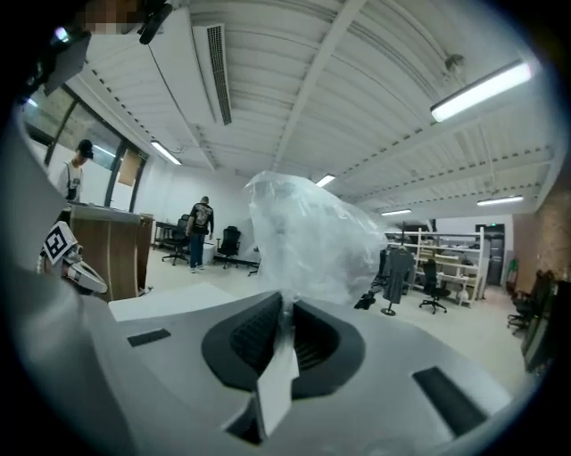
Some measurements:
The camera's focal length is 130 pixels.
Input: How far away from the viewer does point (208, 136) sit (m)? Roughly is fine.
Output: In this image, the depth of point (208, 136) is roughly 2.27 m.
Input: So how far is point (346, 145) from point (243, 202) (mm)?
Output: The Euclidean distance from point (346, 145) to point (243, 202) measures 3106 mm.
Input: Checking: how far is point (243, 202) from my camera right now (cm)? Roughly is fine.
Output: In this image, the depth of point (243, 202) is roughly 391 cm.
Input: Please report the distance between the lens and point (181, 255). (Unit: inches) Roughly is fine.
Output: The estimated depth of point (181, 255) from the camera is 121 in.
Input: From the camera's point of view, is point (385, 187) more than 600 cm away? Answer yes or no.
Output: No
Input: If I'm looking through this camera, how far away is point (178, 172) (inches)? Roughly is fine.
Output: Along the camera's viewing axis, point (178, 172) is 136 in out.
